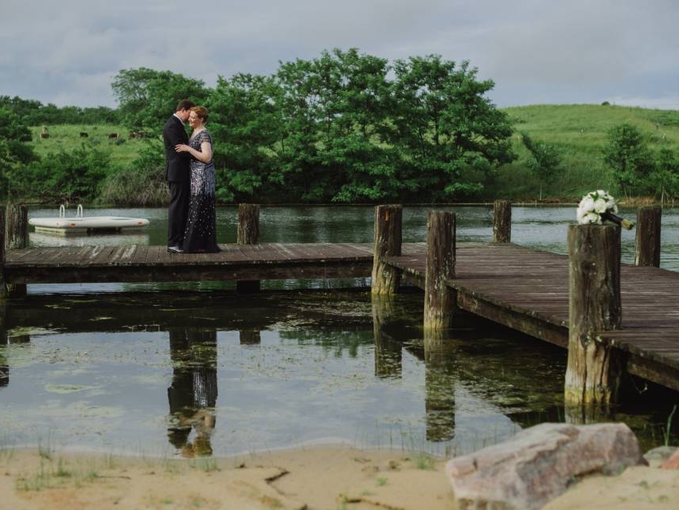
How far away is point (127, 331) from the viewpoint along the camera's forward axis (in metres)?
11.3

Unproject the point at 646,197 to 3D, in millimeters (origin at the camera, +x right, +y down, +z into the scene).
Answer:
(17233, -3237, 52780)

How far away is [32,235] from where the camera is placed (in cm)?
2882

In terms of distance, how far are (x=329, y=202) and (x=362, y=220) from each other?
1767 centimetres

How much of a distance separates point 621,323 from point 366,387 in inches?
88.8

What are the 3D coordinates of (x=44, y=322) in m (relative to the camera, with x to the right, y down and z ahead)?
(-3.79, 0.86, 11.98)

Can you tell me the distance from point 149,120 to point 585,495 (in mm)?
48602

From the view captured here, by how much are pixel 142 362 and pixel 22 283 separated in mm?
4724

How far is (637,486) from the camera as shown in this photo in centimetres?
465

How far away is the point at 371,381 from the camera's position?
8.61 metres

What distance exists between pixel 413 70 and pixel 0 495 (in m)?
52.8

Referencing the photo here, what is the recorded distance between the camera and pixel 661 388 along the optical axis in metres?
8.25

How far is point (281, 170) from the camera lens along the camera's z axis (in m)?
52.5

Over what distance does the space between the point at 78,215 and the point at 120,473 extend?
110 ft

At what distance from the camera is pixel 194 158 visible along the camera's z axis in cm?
1335

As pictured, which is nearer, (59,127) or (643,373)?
(643,373)

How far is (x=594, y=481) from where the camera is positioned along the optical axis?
4.82 m

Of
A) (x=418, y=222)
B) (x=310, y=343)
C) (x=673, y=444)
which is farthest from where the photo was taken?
(x=418, y=222)

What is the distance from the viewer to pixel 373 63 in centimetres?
5484

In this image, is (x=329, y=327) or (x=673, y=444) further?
(x=329, y=327)

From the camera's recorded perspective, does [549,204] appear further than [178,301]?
Yes

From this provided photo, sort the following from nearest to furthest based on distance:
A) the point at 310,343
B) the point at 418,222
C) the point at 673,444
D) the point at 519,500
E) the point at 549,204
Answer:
the point at 519,500
the point at 673,444
the point at 310,343
the point at 418,222
the point at 549,204

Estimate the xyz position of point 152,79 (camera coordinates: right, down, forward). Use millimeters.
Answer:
(-10624, -9968, 53140)
